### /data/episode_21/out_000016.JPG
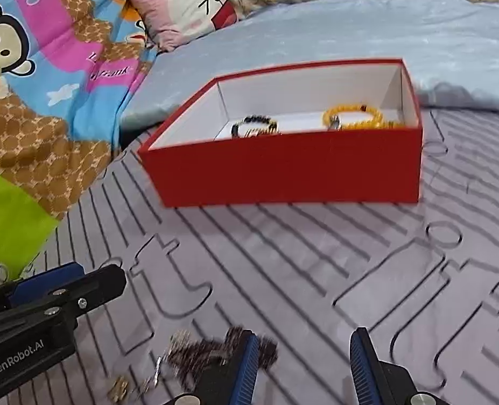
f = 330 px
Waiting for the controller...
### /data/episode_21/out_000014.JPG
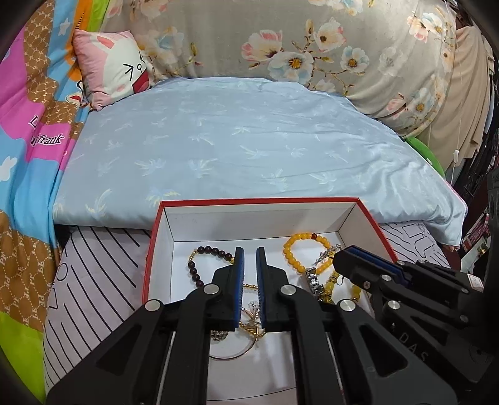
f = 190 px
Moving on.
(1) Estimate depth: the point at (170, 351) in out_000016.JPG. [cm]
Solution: 19.2 cm
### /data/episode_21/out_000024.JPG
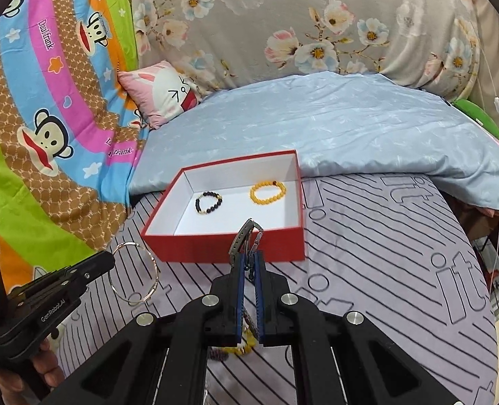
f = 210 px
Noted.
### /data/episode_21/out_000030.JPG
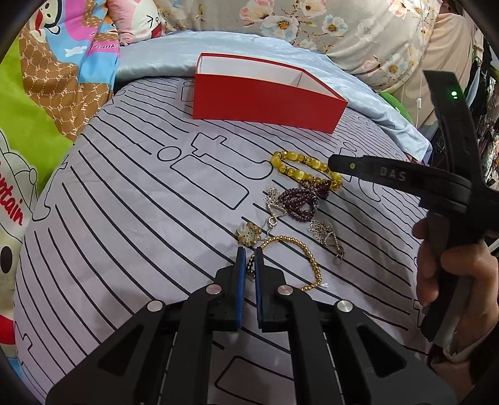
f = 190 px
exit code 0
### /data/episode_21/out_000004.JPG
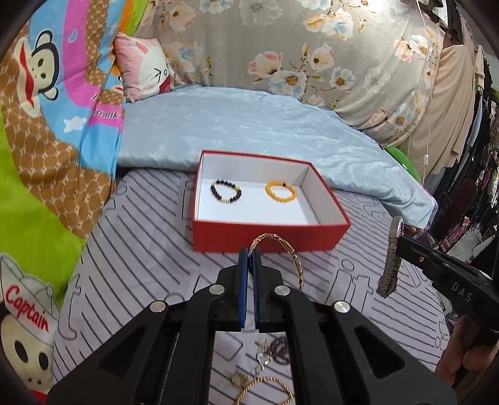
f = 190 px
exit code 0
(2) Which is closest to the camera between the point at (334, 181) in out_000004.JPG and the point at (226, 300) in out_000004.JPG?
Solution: The point at (226, 300) in out_000004.JPG
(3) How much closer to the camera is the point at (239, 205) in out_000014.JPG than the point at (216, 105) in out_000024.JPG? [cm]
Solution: 70.0 cm
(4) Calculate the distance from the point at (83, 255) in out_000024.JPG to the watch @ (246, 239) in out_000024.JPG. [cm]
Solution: 45.1 cm
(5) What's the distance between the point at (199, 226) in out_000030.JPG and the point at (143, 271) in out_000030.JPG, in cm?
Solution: 5.5 cm
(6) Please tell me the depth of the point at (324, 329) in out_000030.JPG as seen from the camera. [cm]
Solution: 6.4 cm
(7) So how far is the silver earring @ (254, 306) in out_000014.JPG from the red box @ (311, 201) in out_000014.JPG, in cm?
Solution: 12.6 cm
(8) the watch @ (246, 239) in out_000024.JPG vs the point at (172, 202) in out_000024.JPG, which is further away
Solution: The point at (172, 202) in out_000024.JPG
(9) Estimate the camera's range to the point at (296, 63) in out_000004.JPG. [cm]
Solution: 84.8 cm
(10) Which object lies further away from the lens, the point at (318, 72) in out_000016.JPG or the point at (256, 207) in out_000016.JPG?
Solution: The point at (318, 72) in out_000016.JPG
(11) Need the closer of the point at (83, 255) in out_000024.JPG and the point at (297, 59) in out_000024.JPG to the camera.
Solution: The point at (83, 255) in out_000024.JPG
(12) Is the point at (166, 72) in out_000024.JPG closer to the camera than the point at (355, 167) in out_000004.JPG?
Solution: Nope
